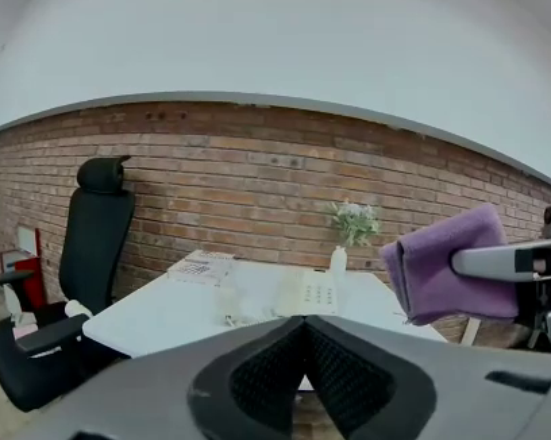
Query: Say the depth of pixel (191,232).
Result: 902 mm
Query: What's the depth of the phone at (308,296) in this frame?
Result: 520 mm
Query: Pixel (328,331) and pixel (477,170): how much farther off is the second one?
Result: 705 mm
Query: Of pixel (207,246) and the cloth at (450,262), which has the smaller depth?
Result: the cloth at (450,262)
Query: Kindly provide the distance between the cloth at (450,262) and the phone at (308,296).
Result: 409 mm
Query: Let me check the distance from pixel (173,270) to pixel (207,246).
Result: 293 mm
